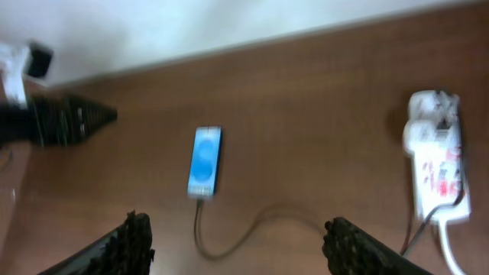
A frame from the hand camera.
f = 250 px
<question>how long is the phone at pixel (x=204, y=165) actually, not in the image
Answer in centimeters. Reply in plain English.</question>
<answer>Estimated 16.7 cm.</answer>
